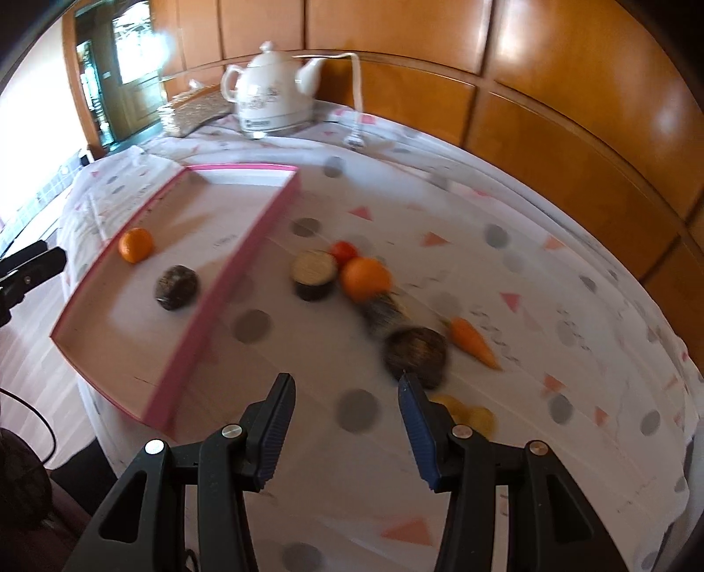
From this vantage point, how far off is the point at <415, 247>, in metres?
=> about 0.264 m
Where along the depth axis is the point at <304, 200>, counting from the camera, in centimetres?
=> about 29.3 cm
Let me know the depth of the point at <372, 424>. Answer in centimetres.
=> about 17.1 cm
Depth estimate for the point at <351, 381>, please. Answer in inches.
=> about 7.4 in
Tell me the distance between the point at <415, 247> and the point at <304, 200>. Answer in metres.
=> about 0.137 m
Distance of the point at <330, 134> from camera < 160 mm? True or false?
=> false
